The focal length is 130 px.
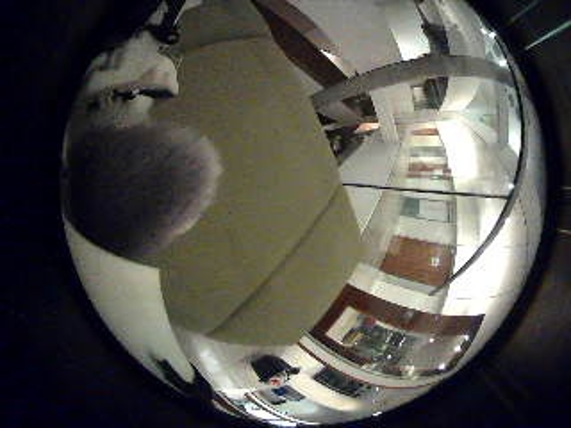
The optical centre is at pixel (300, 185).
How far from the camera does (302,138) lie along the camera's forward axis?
1.170 feet

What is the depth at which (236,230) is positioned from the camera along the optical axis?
0.807 feet

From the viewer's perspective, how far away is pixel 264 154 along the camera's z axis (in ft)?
0.929

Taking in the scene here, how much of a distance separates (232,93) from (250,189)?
0.203 metres

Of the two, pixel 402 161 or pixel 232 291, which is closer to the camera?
pixel 232 291

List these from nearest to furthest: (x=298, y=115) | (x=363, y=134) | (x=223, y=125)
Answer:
1. (x=223, y=125)
2. (x=298, y=115)
3. (x=363, y=134)

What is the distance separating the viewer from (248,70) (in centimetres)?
23.4

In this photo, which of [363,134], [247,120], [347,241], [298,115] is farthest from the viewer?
[363,134]

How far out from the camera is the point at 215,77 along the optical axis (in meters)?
0.189

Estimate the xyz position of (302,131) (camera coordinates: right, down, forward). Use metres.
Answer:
(-0.001, -0.137, 0.356)

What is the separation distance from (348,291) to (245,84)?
1.998m

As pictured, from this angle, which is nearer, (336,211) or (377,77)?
(336,211)

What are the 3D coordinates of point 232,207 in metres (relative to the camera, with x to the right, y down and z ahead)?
(-0.137, 0.053, 0.241)

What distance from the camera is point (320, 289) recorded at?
1.528 feet

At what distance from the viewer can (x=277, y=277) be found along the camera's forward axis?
31.9 cm

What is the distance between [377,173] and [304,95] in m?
3.240

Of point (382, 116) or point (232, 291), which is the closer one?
point (232, 291)

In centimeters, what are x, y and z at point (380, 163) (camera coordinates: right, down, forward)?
(214.6, -48.6, 334.6)

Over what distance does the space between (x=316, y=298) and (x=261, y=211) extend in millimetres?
499

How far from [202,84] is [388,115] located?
506.1 cm

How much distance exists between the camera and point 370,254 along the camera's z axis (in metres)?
1.719

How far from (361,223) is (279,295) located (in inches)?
82.19

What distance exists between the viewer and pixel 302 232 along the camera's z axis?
1.238 ft
